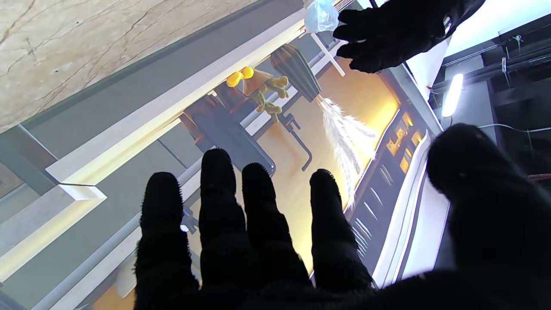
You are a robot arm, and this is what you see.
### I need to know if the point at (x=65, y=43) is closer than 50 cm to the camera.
yes

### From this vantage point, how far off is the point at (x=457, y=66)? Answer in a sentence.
The z-distance from the camera to the point at (x=457, y=66) is 432.7 cm.

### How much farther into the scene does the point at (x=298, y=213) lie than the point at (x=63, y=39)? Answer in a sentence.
The offset in depth of the point at (x=298, y=213) relative to the point at (x=63, y=39) is 34.4 cm.

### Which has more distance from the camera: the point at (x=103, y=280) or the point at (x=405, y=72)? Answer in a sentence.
For the point at (x=405, y=72) versus the point at (x=103, y=280), the deeper object is the point at (x=405, y=72).

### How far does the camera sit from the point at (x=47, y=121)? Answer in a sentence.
The camera is separated from the point at (x=47, y=121) by 40.4 cm.

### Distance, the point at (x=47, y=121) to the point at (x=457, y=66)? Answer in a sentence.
distance from the point at (x=47, y=121) to the point at (x=457, y=66) is roughly 568.1 cm

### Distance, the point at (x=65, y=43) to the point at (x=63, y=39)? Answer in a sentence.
Going straight from the point at (x=65, y=43) to the point at (x=63, y=39) covers 1.3 cm.

